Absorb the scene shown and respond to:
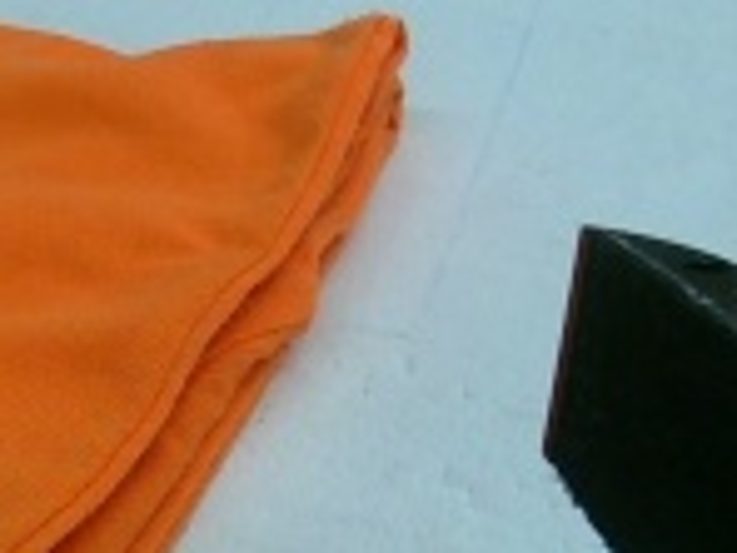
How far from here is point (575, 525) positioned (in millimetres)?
193

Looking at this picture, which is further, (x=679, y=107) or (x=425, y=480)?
(x=679, y=107)

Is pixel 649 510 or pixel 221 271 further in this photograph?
pixel 221 271

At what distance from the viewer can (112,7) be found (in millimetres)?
337

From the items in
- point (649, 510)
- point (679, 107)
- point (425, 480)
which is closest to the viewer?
point (649, 510)

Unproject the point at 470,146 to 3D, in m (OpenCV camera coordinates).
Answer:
(0.022, -0.031, 0.277)

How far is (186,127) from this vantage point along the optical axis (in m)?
0.247

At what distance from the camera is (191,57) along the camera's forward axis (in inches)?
10.40

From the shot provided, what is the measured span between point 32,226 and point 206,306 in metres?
0.050

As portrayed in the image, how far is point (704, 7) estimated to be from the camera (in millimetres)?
326

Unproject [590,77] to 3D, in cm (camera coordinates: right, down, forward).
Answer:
(5.3, -5.0, 30.1)

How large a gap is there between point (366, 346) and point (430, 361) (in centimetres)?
1.3

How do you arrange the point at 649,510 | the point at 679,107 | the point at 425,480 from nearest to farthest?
the point at 649,510 → the point at 425,480 → the point at 679,107

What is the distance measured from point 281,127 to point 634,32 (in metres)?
0.114

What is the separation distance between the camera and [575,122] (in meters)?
0.285

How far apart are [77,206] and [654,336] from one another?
6.01 inches

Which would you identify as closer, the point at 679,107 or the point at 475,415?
the point at 475,415

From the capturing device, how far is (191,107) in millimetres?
251

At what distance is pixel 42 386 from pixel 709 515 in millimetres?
129

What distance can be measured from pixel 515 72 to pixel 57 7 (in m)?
0.142

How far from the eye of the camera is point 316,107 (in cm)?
24.9

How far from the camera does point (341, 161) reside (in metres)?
0.241

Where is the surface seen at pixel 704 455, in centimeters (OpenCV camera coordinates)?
(2.7, 1.5, 9.7)
